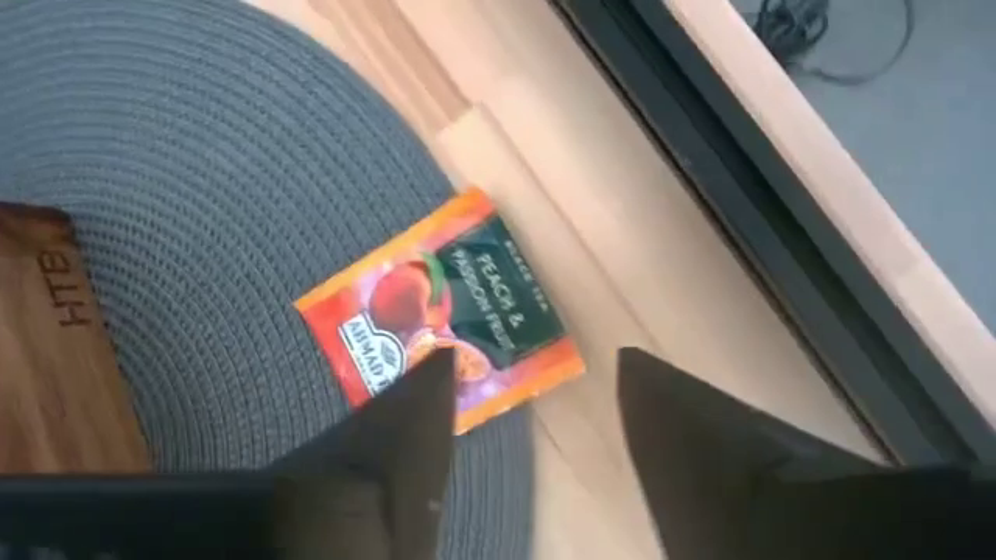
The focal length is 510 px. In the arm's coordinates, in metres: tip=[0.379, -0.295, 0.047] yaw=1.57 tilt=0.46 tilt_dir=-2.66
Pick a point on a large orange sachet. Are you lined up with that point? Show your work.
Large orange sachet: at (441, 293)
Spot straight below the gripper: (563, 350)
Offset right in the picture ≈ -0.039 m
Offset up in the picture ≈ 0.018 m
Picture right, in the arm's axes = (cos(yaw), sin(yaw)) = (cos(1.57), sin(1.57)) = (0.001, 1.000)
Picture up, in the arm's axes = (-sin(yaw), cos(yaw)) = (-1.000, 0.001)
Move = offset right · picture right + offset up · picture up = -0.039 · (0.001, 1.000) + 0.018 · (-1.000, 0.001) = (-0.018, -0.039) m
Goal = tip + move = (0.379, -0.295) + (-0.018, -0.039) = (0.361, -0.334) m
Length of the move = √((-0.018)² + (-0.039)²) = 0.043 m
Lined up (within 0.02 m)? 0.043 ≥ 0.02, so no
